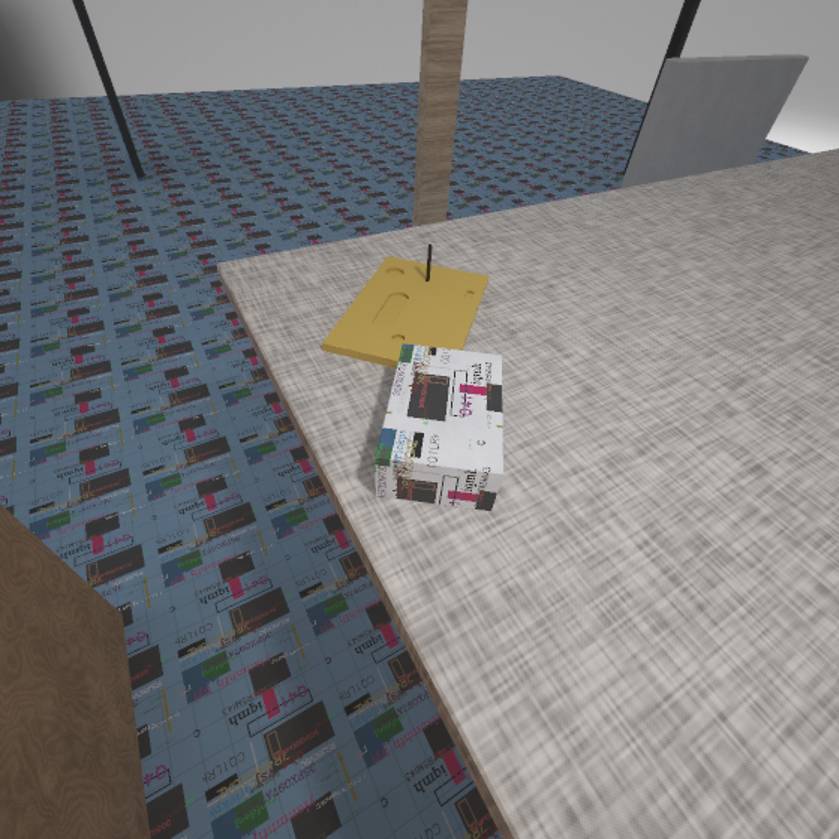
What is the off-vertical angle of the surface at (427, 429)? 90°
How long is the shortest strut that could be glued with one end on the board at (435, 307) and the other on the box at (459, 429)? 1.1 cm
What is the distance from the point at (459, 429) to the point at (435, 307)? 20.8 cm
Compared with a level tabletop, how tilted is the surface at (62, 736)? 90°
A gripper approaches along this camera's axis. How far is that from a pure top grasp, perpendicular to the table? 44°
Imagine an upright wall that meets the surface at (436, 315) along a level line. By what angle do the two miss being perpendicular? 0°
